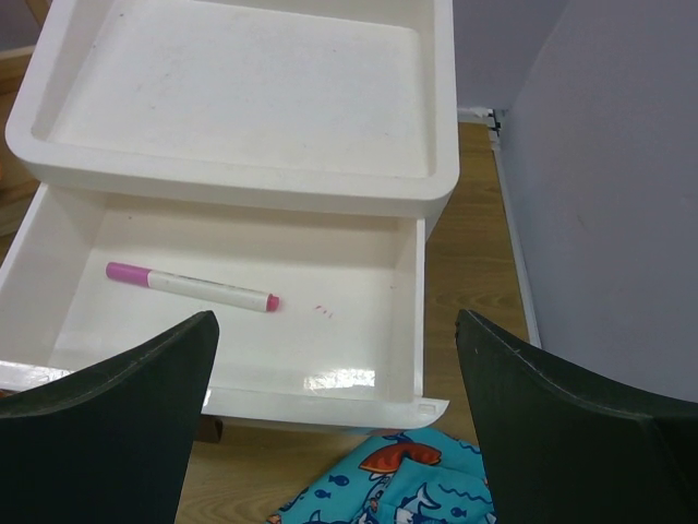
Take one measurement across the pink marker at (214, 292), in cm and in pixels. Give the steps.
Physical span ≈ 12.4 cm
Edges: (106, 270), (278, 305)
Apparent span = √((278 - 106)² + (305 - 270)²) = 176 px
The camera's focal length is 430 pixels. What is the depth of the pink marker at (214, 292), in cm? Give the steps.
Depth = focal length · physical span / apparent span = 430 · 12.4 / 176 = 30.3 cm
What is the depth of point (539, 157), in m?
0.586
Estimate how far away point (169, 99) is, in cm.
28.6
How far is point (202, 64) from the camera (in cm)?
30.3
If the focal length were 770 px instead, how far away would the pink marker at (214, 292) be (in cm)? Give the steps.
Depth = focal length · physical span / apparent span = 770 · 12.4 / 176 = 54.2 cm
